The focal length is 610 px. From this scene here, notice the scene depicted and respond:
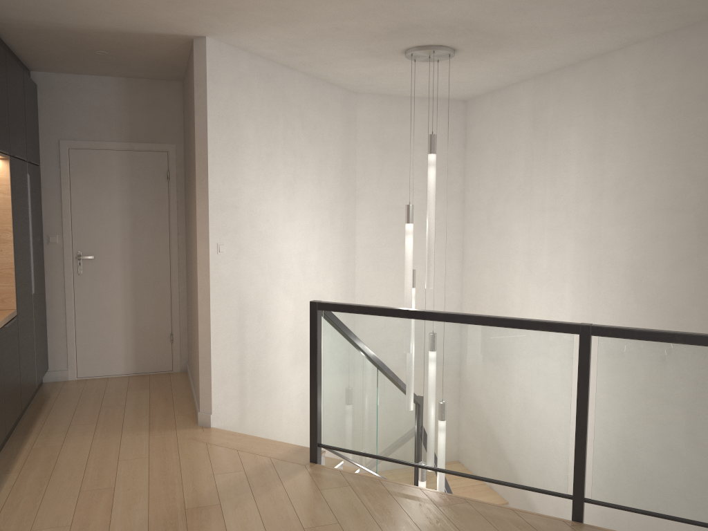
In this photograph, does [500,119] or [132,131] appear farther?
[500,119]

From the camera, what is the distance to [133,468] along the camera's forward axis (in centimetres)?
367

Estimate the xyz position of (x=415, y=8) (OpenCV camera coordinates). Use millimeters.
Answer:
(354, -1470, 3508)

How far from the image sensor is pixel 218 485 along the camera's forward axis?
11.3 ft

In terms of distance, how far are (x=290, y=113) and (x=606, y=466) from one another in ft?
11.5

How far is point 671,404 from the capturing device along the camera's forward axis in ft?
9.38

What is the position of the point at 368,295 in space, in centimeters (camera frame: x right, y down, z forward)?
(15, 31, 635)

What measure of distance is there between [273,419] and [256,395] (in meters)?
0.35

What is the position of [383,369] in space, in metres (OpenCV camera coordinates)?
(0.17, 0.60, 3.52)

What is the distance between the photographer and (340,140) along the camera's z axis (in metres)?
5.86

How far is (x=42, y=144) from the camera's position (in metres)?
5.29

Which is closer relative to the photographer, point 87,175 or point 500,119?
point 87,175

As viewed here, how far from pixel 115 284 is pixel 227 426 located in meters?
1.91

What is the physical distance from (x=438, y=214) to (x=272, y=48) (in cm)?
277

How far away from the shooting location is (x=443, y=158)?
6.48 m

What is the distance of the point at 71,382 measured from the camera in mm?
5443

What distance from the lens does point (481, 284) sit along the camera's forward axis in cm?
628

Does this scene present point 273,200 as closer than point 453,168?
Yes

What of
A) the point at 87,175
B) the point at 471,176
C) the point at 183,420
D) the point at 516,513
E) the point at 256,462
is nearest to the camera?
the point at 516,513

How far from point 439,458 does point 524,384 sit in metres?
0.66

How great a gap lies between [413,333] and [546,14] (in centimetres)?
203

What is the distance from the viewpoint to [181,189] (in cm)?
568

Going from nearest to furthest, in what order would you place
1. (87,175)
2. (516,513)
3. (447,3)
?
(516,513)
(447,3)
(87,175)
